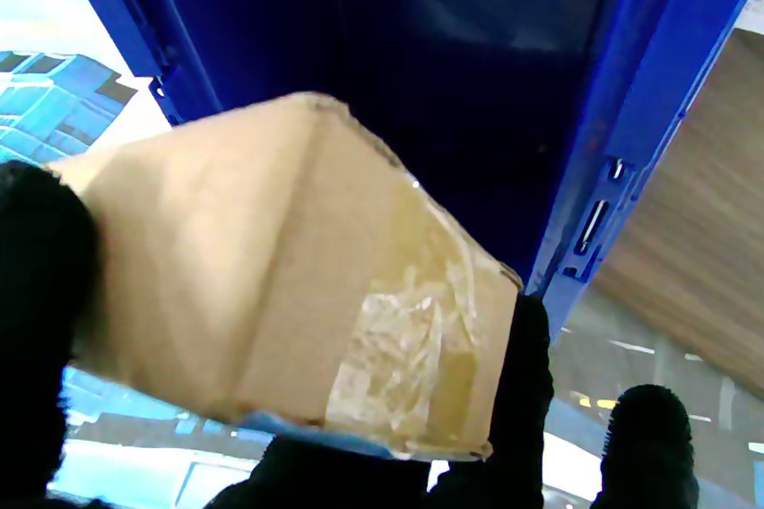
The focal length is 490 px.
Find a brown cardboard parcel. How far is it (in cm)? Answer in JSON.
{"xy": [306, 301], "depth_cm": 6.4}
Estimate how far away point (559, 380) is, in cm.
44.6
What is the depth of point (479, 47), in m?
0.260
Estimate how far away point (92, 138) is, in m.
0.374
